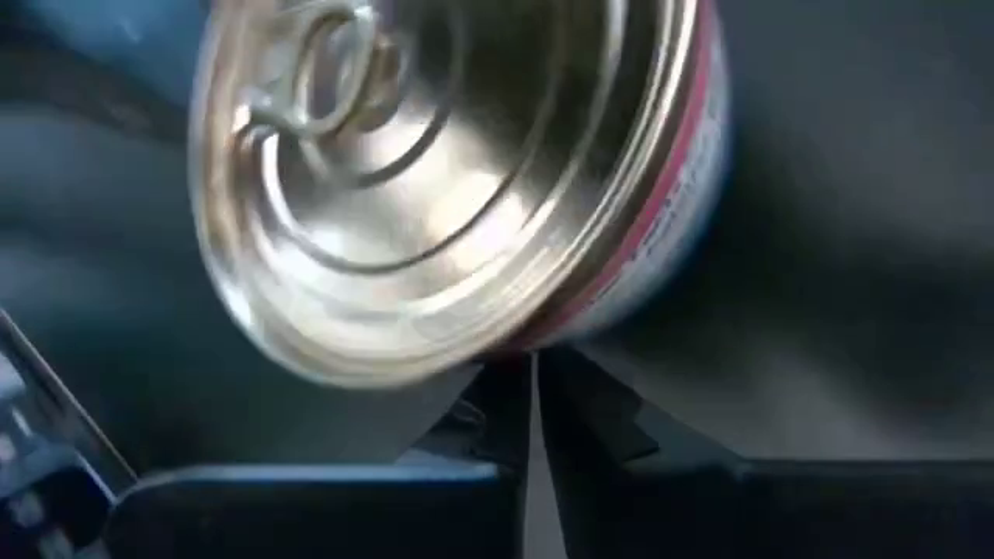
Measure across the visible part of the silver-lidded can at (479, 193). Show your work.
True size ≈ 10.4 cm
Opposite edges: (193, 193), (716, 193)
Apparent size = 716 − 193 = 523 px
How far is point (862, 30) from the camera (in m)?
0.084
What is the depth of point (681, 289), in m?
0.103
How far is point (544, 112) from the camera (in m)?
0.082
